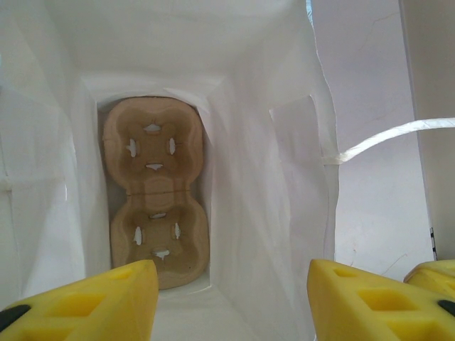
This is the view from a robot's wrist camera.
1. Which side would I find the brown two-cup carrier located at [155, 192] on relative to my fingers, left or right? Answer in JSON.
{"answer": "left"}
2. how far do I still have to push forward to be even with the brown two-cup carrier located at [155, 192]
Report lengths in centimetres. Answer in JSON.
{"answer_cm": 20.0}
